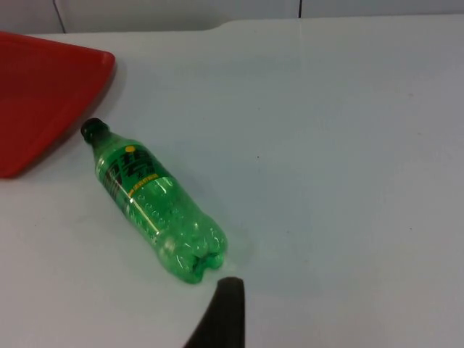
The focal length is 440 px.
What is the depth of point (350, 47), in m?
0.665
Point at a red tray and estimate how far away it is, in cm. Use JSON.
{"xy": [52, 80], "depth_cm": 63.6}
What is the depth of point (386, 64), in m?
0.634
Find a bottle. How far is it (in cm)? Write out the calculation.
Position in the image: (189, 242)
Opposite edges: (127, 217), (172, 176)
Span in the image = sqrt((172 - 127)^2 + (217 - 176)^2) = 61 px
Real span ≈ 6.2 cm
Depth = focal length * real span / span in the image = 440 * 6.2 / 61 = 44.7 cm
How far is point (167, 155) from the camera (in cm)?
54.1
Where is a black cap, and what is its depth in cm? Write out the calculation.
Position in the image: (94, 126)
Opposite edges: (82, 136), (102, 122)
Span in the image = sqrt((102 - 82)^2 + (136 - 122)^2) = 24 px
Real span ≈ 2.8 cm
Depth = focal length * real span / span in the image = 440 * 2.8 / 24 = 51.3 cm
